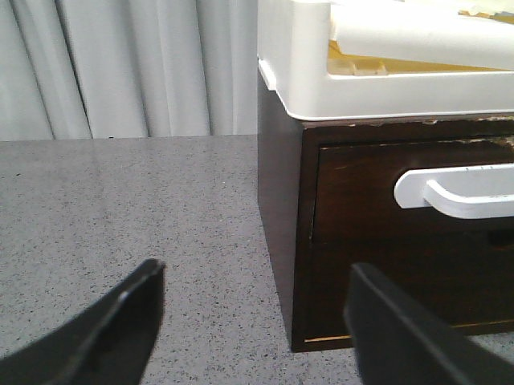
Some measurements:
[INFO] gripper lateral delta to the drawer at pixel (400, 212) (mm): right by 106
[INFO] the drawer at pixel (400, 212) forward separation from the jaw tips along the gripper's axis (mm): 162
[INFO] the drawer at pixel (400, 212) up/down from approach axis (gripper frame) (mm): down by 54
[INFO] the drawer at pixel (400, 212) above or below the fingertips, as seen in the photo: above
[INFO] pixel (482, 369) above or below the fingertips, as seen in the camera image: below
